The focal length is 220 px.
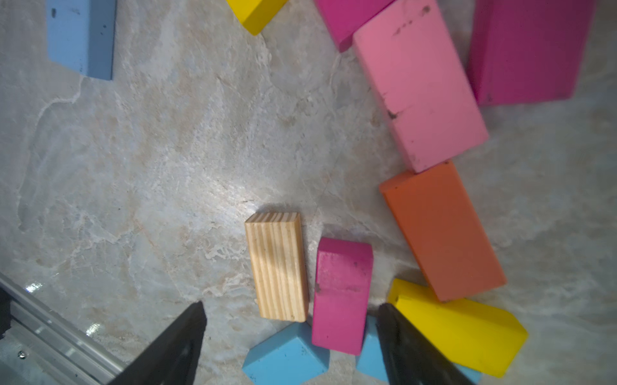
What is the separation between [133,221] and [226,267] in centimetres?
7.8

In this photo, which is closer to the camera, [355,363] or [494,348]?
[494,348]

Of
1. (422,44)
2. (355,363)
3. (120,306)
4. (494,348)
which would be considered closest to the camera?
(422,44)

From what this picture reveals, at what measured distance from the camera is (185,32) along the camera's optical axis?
11.9 cm

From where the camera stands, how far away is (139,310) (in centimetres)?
18.4

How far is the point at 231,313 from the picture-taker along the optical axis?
162mm

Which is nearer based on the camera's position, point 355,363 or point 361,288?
point 361,288

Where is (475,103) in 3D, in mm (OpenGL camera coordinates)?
(70, 32, -84)

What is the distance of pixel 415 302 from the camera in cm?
10.9

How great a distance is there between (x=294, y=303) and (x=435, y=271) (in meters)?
0.077

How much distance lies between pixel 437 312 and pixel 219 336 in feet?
0.505

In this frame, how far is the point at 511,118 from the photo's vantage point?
0.308ft

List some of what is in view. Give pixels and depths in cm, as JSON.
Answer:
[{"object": "plain wood block", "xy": [277, 267], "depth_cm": 12.5}]

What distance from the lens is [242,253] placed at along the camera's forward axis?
0.479 feet

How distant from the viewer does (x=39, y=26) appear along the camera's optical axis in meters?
0.139

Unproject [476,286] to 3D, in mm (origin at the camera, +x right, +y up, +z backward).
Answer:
(84, -41, -100)

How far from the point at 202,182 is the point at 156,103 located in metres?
0.053

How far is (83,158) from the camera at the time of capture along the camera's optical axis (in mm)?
157
